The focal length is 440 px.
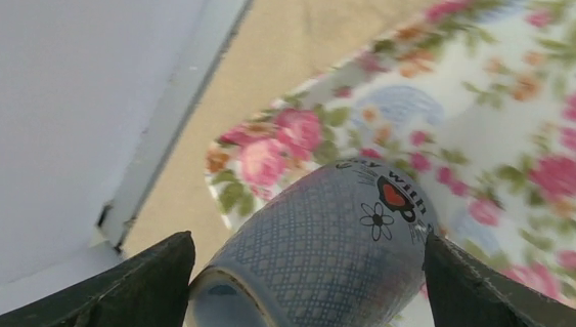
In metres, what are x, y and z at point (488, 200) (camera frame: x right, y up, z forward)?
(0.078, -0.014, 0.163)

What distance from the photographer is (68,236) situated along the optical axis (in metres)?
0.36

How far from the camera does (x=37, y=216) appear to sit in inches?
12.48

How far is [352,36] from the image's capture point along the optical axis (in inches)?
7.22

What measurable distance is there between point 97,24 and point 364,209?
0.16 meters

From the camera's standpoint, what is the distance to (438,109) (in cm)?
16.6

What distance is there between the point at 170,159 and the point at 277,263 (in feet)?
0.55

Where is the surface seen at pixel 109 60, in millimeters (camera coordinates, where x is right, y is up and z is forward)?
(-94, 54, 244)

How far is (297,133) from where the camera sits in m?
0.21

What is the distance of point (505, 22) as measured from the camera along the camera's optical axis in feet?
0.47

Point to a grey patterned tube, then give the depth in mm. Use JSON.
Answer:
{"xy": [333, 230], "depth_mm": 141}

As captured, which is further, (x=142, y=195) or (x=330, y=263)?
(x=142, y=195)

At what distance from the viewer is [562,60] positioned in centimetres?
13.7

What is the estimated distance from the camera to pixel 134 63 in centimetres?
25.9

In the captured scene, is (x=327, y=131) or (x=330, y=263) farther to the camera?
(x=327, y=131)

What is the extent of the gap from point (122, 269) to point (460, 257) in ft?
0.29

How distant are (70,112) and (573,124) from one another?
0.25 m

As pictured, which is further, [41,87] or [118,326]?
[41,87]
